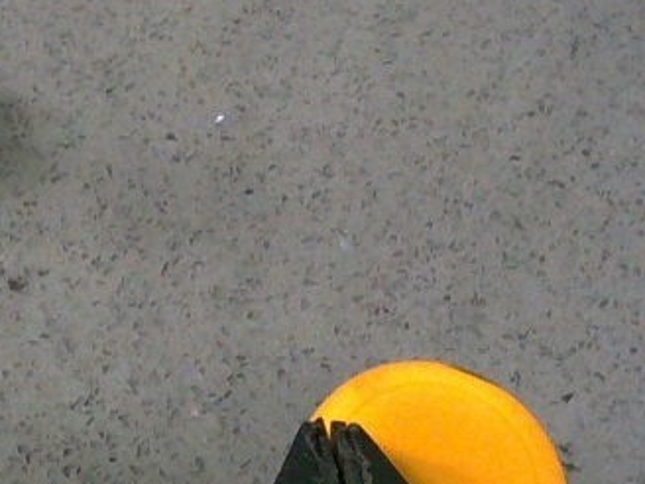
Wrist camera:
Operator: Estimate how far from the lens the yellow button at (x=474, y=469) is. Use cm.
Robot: 10.9
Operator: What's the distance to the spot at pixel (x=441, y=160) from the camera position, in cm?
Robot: 24.6
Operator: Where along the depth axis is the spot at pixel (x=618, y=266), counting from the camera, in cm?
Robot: 23.0
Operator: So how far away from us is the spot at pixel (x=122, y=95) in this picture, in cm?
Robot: 24.8
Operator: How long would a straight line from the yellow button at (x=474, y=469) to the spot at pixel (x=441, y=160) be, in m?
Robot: 0.148
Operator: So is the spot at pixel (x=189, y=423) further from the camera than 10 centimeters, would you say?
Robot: Yes.
